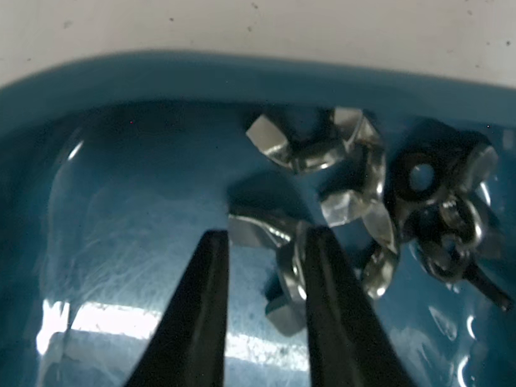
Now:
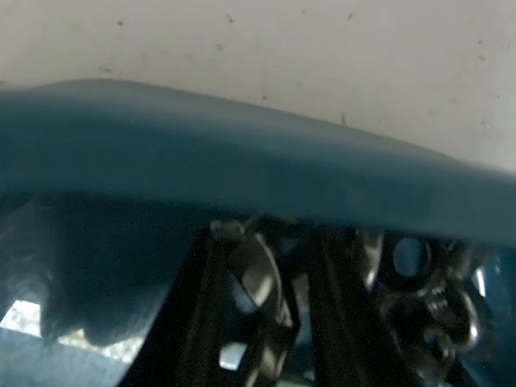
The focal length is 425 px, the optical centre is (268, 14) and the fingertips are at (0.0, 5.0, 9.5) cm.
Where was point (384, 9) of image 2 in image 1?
out of view
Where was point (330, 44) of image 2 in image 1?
[338, 15]
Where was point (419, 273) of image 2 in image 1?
[429, 188]
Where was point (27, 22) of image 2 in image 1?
[104, 27]
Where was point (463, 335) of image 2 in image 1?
[471, 235]
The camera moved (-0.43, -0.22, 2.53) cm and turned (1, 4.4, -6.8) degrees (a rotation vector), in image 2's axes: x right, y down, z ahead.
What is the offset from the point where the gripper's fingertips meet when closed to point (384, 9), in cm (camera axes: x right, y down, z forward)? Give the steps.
Match in image 1: out of view, so can't triangulate
Estimated depth ≈ 10.7 cm
Right of the camera = (x - centre x) · depth / focal length = (384 - 268) · 10.7 / 425 = 2.9 cm
Down from the camera = (y - centre y) · depth / focal length = (9 - 14) · 10.7 / 425 = -0.1 cm
From the fingertips = (right, down, depth) - fingertips = (2.9, -0.1, 10.7) - (0.0, 5.0, 9.5) = (2.9, -5.1, 1.2) cm
If I closed now, would that point be between the fingertips? no
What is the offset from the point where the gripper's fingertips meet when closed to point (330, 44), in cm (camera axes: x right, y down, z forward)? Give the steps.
Match in image 1: (338, 15)
Lens distortion: small
Corrected for the turn = (338, 15) rotated by (-1, -4.4, 6.8) degrees = (304, 29)
Shift in x = 304 - 330 = -26 px
Pixels from centre = 304 - 268 = 36 px
Depth = (focal length · move right - pixels from centre · move ahead) / shift = (425 · (-0.43) - 36 · 2.53) / (-26) = (-182.75 - 91.08) / (-26) = -273.83 / (-26) = 10.5 cm
Right of the camera = (x - centre x) · depth / focal length = (330 - 268) · 10.5 / 425 = 1.5 cm
Down from the camera = (y - centre y) · depth / focal length = (44 - 14) · 10.5 / 425 = 0.7 cm
From the fingertips = (right, down, depth) - fingertips = (1.5, 0.7, 10.5) - (0.0, 5.0, 9.5) = (1.5, -4.3, 1.0) cm
If I closed now, would that point be between the fingertips? no
